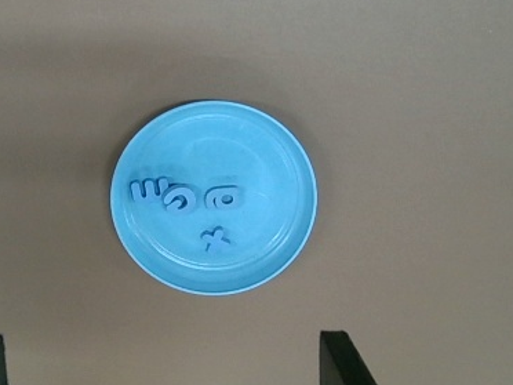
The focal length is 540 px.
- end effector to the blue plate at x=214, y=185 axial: 0.365 metres
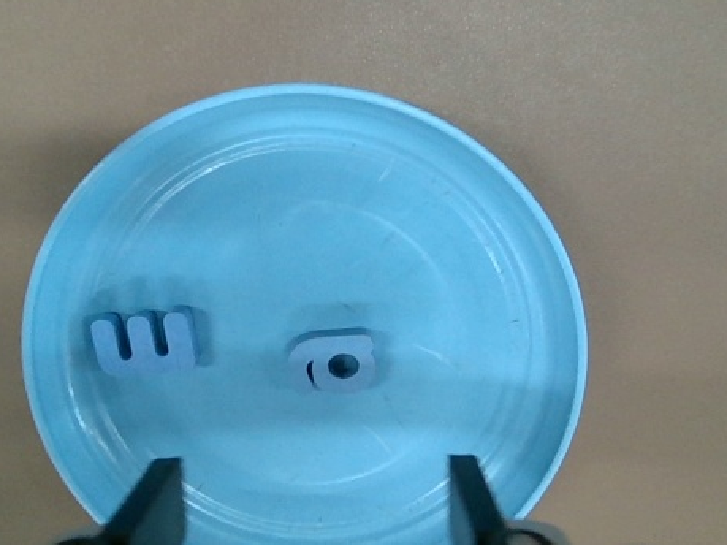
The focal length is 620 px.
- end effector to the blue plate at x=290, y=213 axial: 0.067 metres
